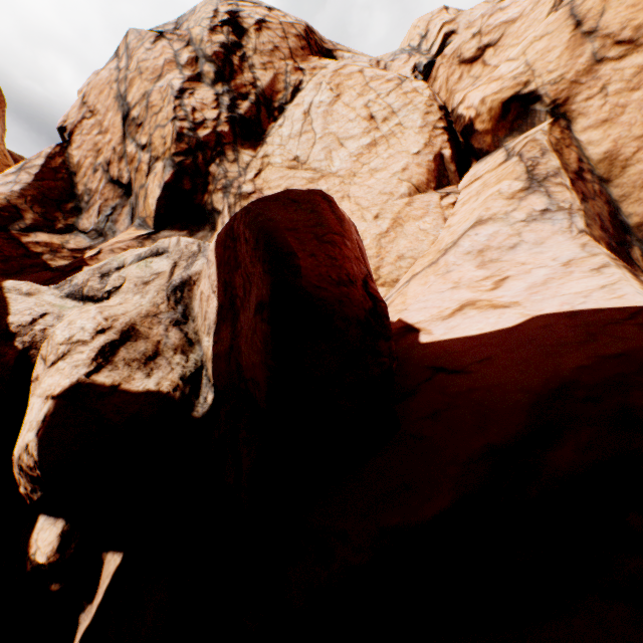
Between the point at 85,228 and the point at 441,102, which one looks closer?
the point at 441,102

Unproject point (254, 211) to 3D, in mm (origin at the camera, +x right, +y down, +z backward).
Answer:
(-878, -1445, -4223)

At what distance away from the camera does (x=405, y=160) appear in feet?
47.2

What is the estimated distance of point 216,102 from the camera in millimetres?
17344

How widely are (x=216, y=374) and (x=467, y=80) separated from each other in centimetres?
2038

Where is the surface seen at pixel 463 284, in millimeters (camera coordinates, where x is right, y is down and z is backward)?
(3284, -847, -7426)

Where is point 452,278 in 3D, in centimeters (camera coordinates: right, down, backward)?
(330, -108, -810)

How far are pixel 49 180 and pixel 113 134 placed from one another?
188 inches

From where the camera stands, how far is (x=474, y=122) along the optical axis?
1465cm

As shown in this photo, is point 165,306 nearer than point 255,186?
Yes

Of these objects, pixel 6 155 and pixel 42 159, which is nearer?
pixel 42 159

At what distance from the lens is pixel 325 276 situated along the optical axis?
3.49 metres

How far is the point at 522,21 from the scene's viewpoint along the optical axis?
600 inches

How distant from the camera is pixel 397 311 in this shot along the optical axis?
853 centimetres

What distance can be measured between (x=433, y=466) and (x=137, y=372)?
4.85 metres

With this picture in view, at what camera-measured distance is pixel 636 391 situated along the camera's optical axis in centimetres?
313

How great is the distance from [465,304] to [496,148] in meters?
11.7

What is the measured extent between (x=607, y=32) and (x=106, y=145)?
2455 centimetres

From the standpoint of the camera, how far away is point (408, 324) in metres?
6.80

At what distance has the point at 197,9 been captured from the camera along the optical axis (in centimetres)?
2122

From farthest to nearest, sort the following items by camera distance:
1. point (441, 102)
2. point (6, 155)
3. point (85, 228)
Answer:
point (6, 155), point (85, 228), point (441, 102)

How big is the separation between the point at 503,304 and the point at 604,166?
9.55 meters

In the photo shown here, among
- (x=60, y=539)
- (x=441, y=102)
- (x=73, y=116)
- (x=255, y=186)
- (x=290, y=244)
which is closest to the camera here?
(x=290, y=244)
